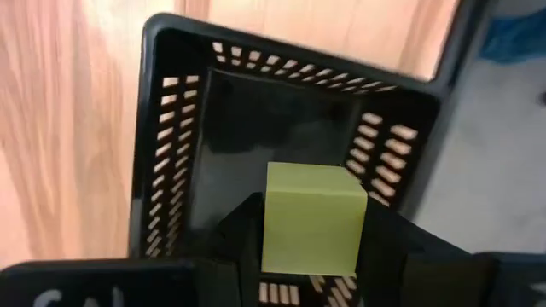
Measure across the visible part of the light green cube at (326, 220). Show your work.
Physical span ≈ 3.0 cm
Edges: (264, 217), (362, 222)
Span in the image = √((362 − 264)² + (222 − 217)²) = 98 px
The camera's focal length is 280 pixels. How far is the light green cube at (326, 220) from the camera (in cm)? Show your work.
Distance from the camera = focal length × physical span ÷ span in the image = 280 × 3.0 ÷ 98 = 8.6 cm
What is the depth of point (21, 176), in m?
0.152
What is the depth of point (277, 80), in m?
0.145
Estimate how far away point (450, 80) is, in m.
0.157
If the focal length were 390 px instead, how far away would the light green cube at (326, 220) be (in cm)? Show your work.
Distance from the camera = focal length × physical span ÷ span in the image = 390 × 3.0 ÷ 98 = 11.9 cm
